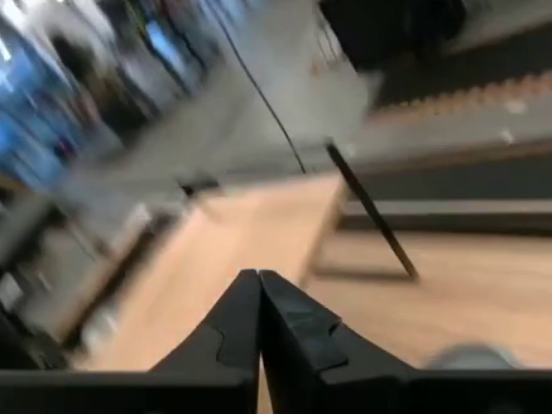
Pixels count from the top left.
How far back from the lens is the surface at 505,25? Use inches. 87 in.
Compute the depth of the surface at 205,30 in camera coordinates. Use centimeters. 425 cm.
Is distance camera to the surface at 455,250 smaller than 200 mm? No.
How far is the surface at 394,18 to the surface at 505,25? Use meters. 0.53 m.
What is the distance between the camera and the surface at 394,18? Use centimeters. 228 cm.
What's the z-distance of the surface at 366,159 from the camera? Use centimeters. 207 cm.
